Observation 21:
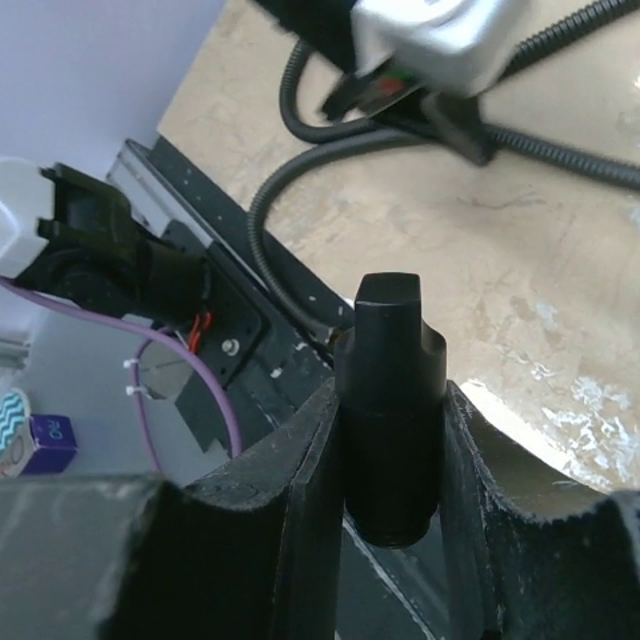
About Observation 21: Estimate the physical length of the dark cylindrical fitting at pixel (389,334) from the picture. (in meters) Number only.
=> 0.066
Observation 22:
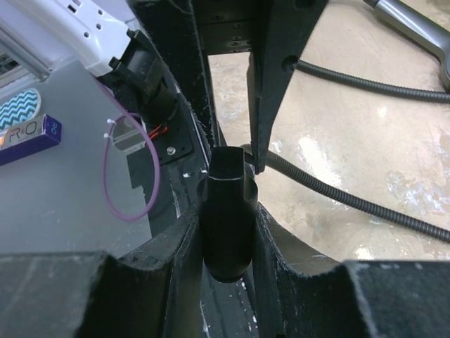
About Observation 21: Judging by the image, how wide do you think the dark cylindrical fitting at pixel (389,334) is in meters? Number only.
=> 0.022
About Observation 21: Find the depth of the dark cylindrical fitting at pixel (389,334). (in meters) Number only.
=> 0.106
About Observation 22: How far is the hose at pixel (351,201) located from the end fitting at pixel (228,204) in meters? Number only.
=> 0.261
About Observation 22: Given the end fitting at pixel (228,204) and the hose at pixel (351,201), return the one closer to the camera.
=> end fitting
